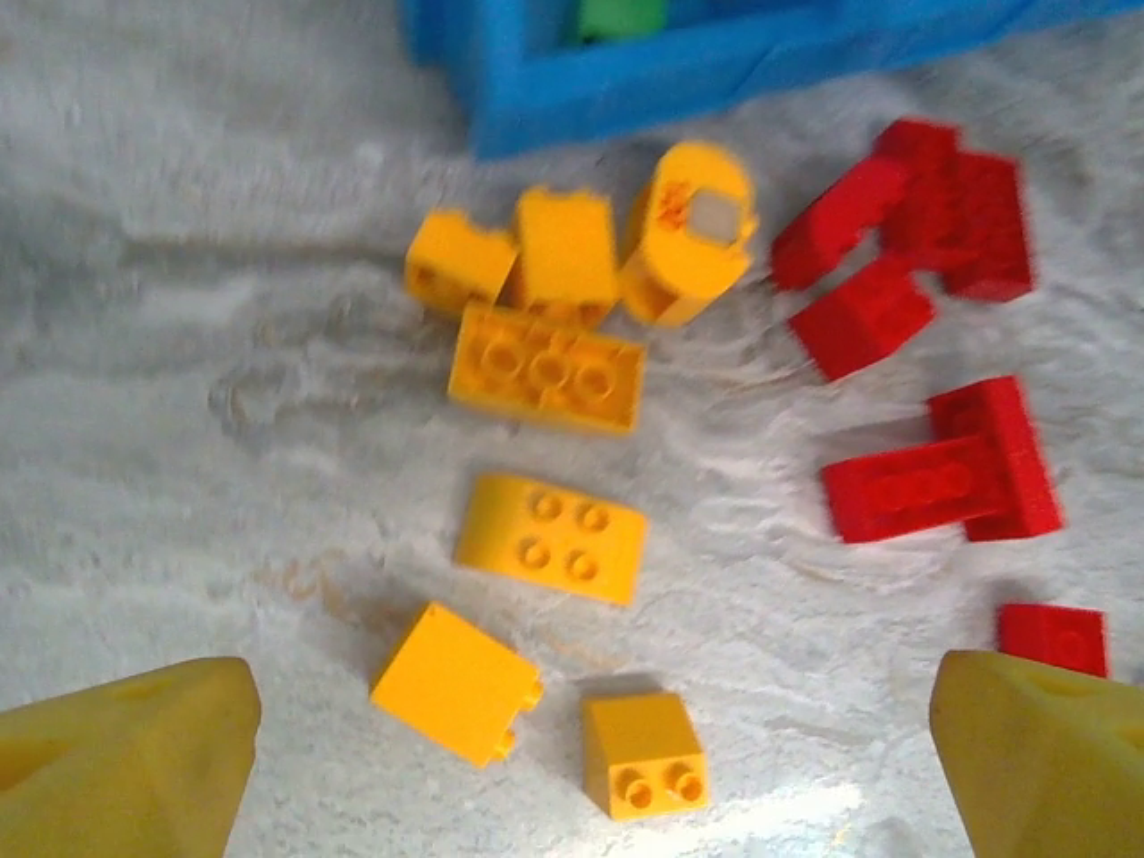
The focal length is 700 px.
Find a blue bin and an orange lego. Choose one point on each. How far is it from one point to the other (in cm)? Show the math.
Blue bin: at (529, 88), depth ≈ 21.7 cm
Orange lego: at (526, 367), depth ≈ 24.0 cm
Offset across the image ≈ 8.5 cm
Depth offset = 24.0 − 21.7 = 2.3 cm
Total distance = √(offset across the image² + depth offset²) = √(8.5² + 2.3²) = 8.8 cm
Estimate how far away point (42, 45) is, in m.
0.234
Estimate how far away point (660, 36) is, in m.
0.235
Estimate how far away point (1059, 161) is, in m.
0.360
